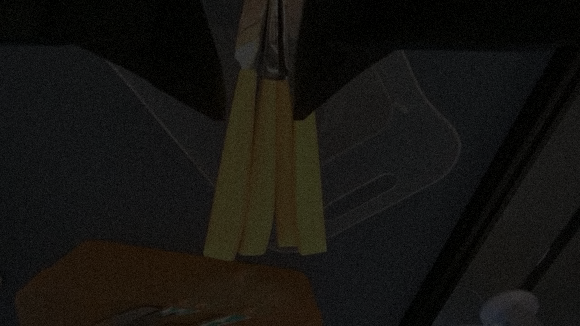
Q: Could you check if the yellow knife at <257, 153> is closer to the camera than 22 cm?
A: yes
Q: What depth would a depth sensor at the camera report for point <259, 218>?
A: 17.4 cm
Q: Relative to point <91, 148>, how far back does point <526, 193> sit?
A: 3.9 cm
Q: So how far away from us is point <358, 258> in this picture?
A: 30.3 cm
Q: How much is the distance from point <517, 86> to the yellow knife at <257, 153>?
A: 21.8 cm
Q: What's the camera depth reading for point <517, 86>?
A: 23.3 cm
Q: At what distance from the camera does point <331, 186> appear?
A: 26.5 cm
